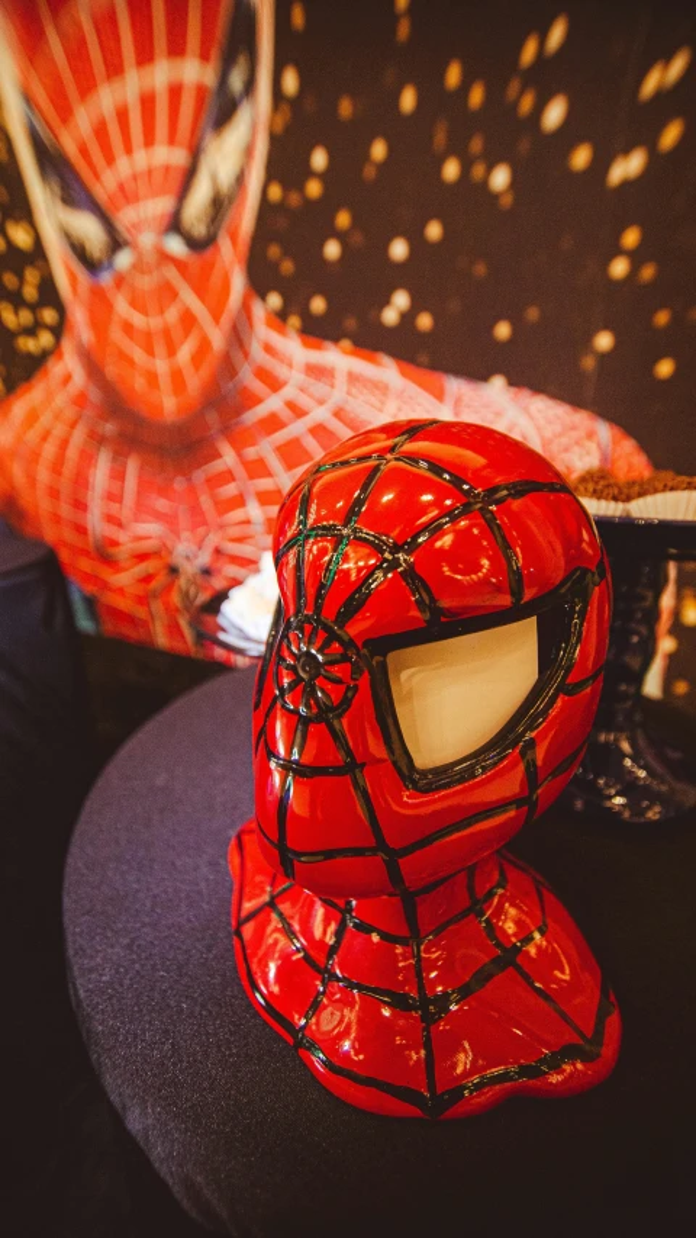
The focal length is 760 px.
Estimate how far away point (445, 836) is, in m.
0.256
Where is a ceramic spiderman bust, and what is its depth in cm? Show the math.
Position in the image: (427, 775)
Endpoints: (415, 1112), (432, 421)
Apparent size = √((432 − 415)² + (1112 − 421)²) = 691 px
Real size ≈ 23.6 cm
Distance = focal length × real size ÷ apparent size = 760 × 23.6 ÷ 691 = 26.0 cm
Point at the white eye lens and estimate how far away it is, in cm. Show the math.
Position in the image: (461, 690)
Endpoints: (402, 733), (537, 633)
Apparent size = √((537 − 402)² + (733 − 633)²) = 168 px
Real size ≈ 5.6 cm
Distance = focal length × real size ÷ apparent size = 760 × 5.6 ÷ 168 = 25.3 cm
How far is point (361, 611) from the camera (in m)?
0.239
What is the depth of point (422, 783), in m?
0.250
